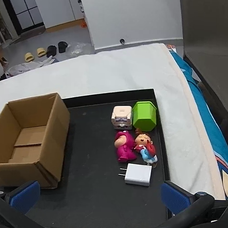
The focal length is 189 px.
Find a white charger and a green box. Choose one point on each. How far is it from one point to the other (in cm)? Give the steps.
White charger: pixel (139, 175), depth ~ 32.2 cm
Green box: pixel (144, 116), depth ~ 37.3 cm
Difference in the image plane ~ 11.1 cm
Depth difference = 37.3 - 32.2 = 5.1 cm
Straight-line distance = sqrt(difference in the image plane**2 + depth difference**2) = sqrt(11.1**2 + 5.1**2) = 12.2 cm
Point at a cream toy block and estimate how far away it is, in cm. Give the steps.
Location: (121, 117)
Edges: (111, 117), (132, 117)
Span in the image = 132 - 111 = 21 px
Physical span ~ 4.4 cm
Depth = focal length * physical span / span in the image = 189 * 4.4 / 21 = 39.6 cm
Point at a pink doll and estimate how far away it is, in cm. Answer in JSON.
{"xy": [123, 148], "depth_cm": 35.5}
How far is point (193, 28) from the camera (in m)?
0.585
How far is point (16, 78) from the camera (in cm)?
71.2
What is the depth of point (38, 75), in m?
0.678
